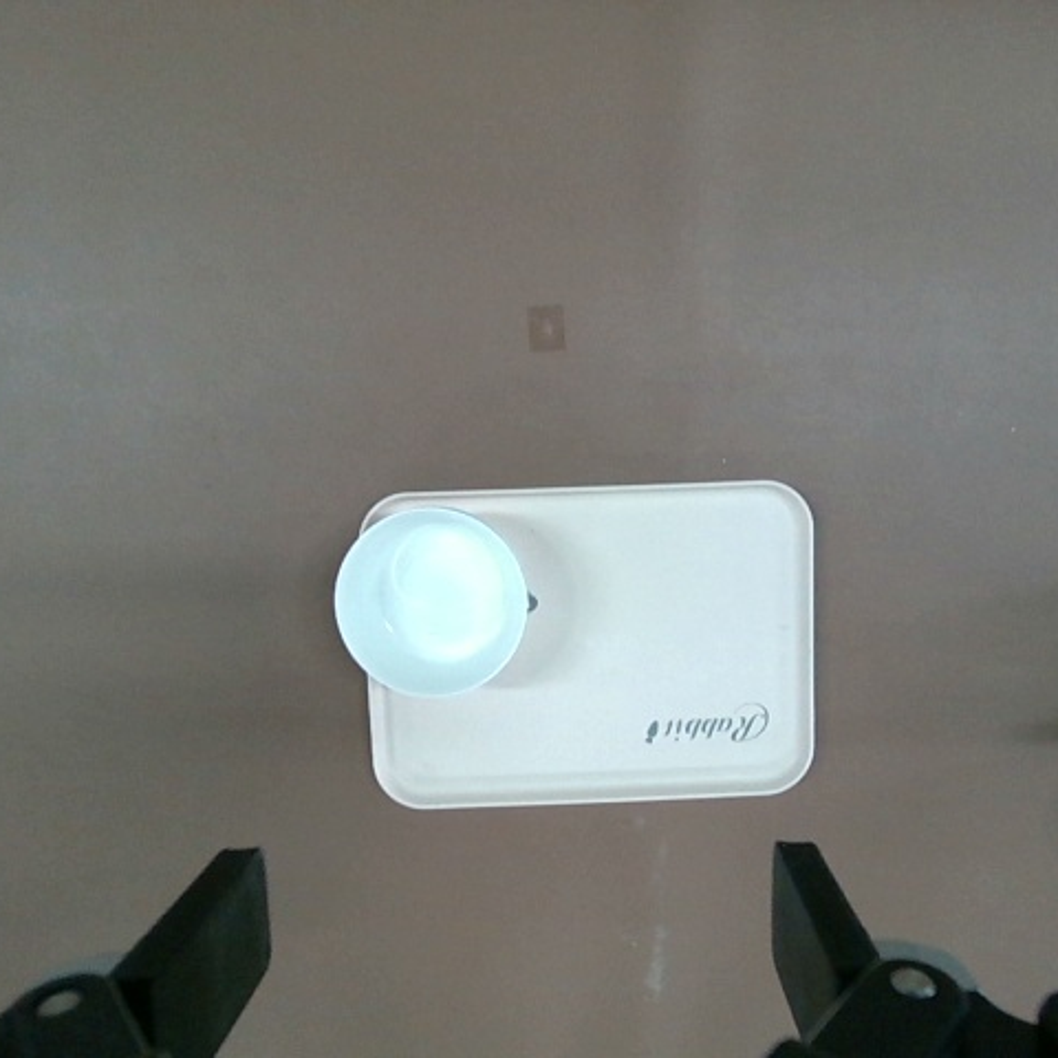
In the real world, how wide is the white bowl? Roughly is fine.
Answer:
0.12 meters.
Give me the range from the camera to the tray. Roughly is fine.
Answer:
0.59 meters.
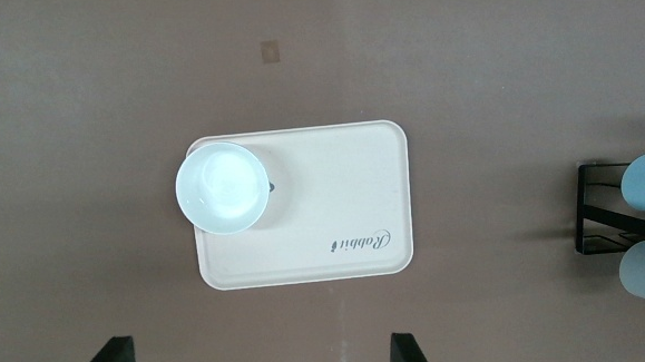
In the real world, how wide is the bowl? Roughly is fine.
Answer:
0.12 meters.
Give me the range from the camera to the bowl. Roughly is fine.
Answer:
0.59 meters.
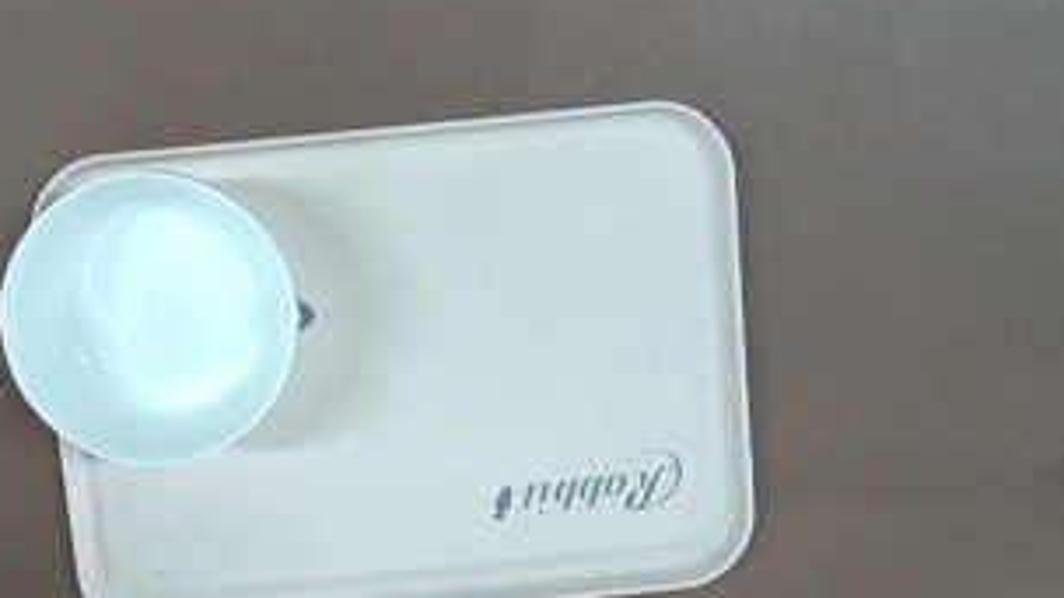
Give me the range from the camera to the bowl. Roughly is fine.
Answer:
0.59 meters.
